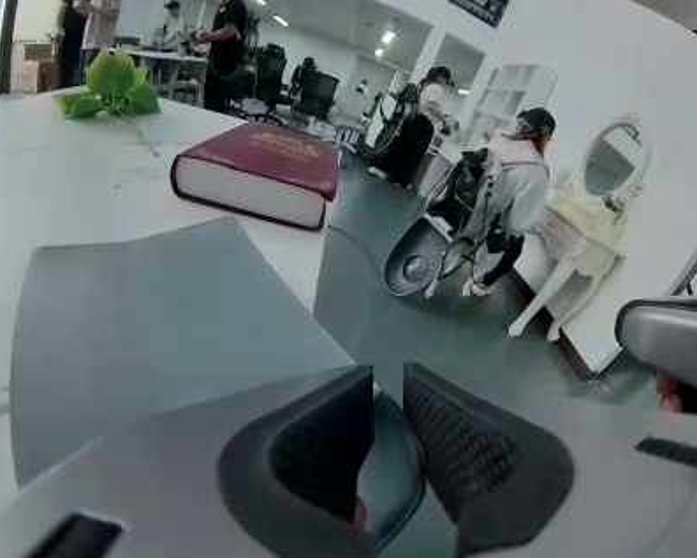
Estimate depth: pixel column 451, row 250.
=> 134.5 cm
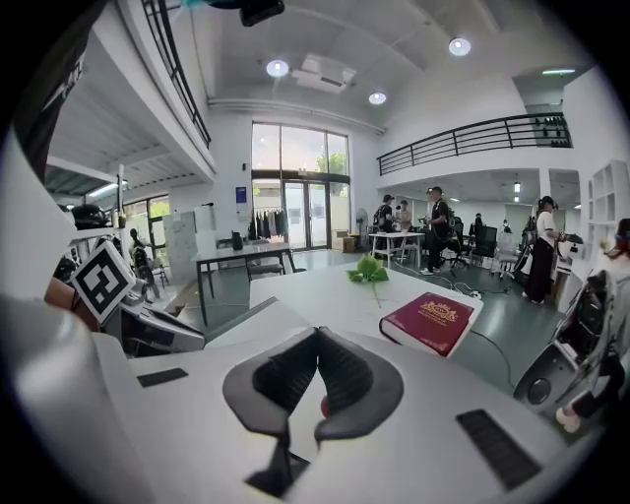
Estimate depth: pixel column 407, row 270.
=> 298.5 cm
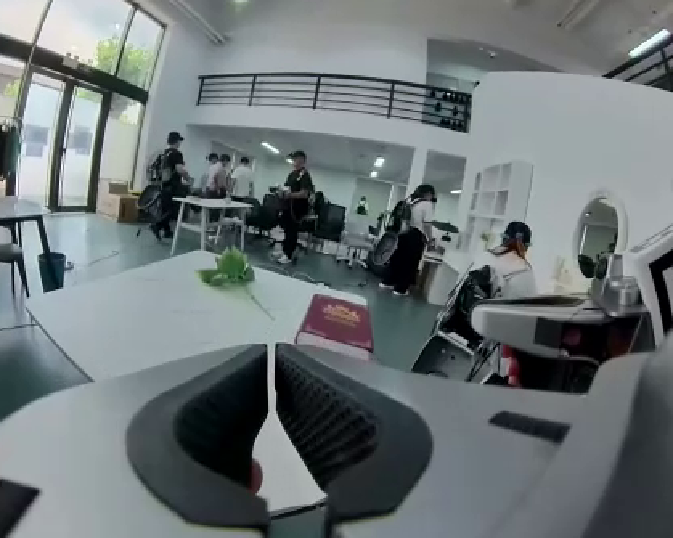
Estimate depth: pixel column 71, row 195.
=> 252.9 cm
